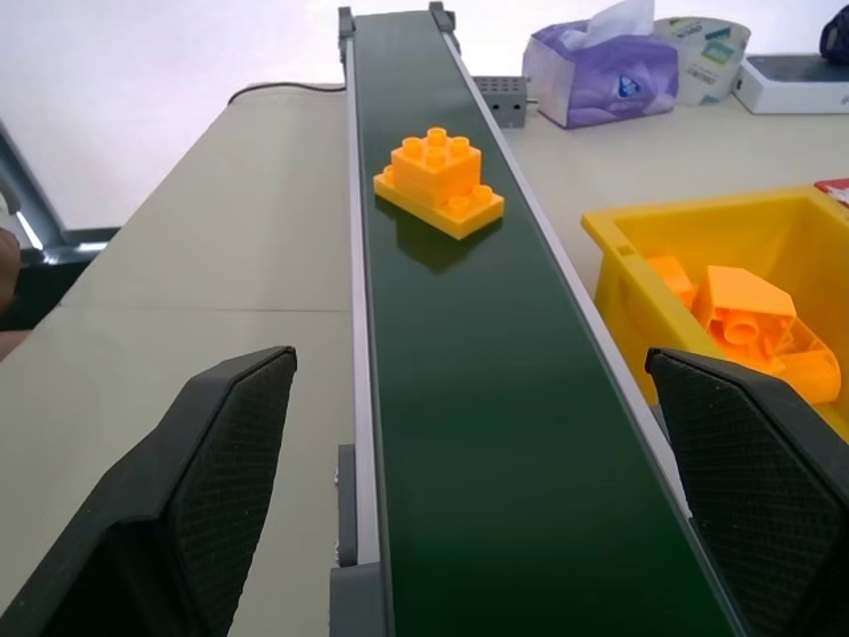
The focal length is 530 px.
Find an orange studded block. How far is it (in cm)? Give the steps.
Position in the image: (431, 178)
Endpoints: (394, 151), (502, 211)
Size in pixels = √((502 - 394)² + (211 - 151)²) = 124 px
Real size ≈ 5.6 cm
Depth = focal length · real size / size in pixels = 530 · 5.6 / 124 = 23.9 cm
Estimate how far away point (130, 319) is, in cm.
32.1
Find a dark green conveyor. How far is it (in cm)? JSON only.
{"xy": [532, 520], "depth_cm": 13.3}
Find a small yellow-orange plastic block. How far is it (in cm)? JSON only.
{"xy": [677, 272], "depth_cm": 24.0}
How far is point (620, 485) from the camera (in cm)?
13.9
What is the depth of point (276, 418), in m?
0.09
